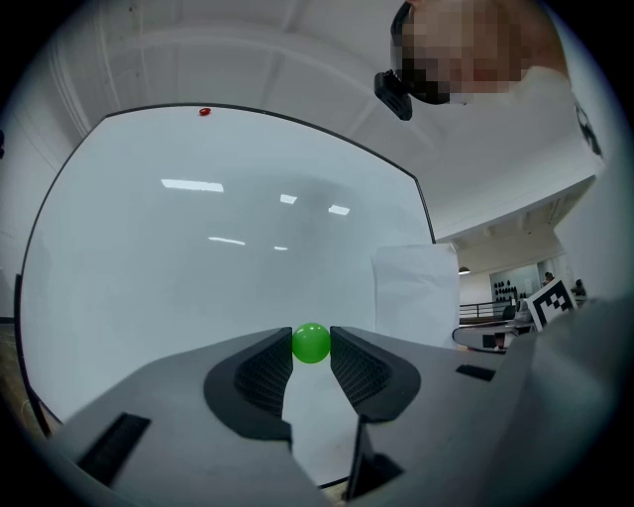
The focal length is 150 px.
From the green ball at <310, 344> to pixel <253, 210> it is 20 centimeters.
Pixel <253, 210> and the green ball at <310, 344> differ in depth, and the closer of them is the green ball at <310, 344>.
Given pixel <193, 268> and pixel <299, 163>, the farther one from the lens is pixel <299, 163>.
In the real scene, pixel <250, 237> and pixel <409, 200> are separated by 45 centimeters, point to point.
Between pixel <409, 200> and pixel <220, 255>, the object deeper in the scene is pixel <409, 200>.
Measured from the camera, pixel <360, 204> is 31 centimeters away.
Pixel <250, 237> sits 20 centimeters from the camera.
